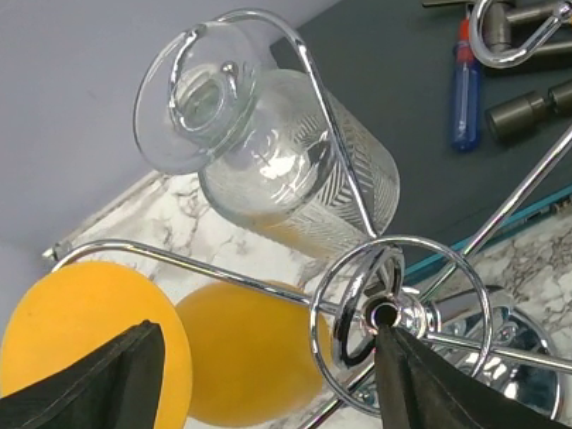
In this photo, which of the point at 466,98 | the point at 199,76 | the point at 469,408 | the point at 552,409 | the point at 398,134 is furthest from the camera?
the point at 398,134

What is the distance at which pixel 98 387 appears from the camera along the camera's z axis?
0.325 feet

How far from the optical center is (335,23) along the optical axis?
57.5cm

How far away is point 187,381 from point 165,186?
49.3cm

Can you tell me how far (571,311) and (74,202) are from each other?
1.766 feet

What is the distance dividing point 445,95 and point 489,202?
4.30 inches

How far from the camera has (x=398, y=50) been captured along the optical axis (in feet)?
1.750

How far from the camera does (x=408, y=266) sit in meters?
0.457

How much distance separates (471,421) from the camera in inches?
3.12

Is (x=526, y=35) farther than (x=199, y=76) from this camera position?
Yes

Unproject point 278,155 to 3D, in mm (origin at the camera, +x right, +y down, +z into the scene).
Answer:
(-3, -22, 219)

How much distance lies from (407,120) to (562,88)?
0.417 ft

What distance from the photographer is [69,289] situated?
0.621ft

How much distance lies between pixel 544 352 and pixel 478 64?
0.245m

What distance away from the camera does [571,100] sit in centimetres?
43.5

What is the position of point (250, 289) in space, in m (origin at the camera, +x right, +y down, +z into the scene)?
(-0.017, 0.036, 0.261)

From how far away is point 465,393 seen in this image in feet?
0.301

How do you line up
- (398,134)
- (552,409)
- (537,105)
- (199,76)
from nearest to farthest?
(199,76) < (552,409) < (537,105) < (398,134)

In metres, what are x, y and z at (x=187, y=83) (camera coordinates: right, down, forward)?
(-0.036, -0.048, 0.210)

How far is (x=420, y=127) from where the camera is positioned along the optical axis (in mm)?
496

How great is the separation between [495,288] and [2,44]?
1.521 ft
